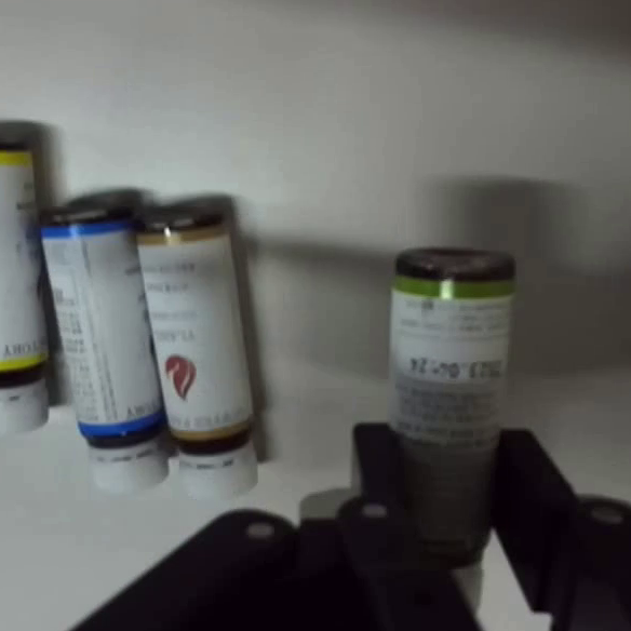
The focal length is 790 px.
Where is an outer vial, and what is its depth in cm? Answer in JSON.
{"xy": [452, 289], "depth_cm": 14.9}
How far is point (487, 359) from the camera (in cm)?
15.3
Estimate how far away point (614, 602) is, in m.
0.100
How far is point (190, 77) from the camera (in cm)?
20.2
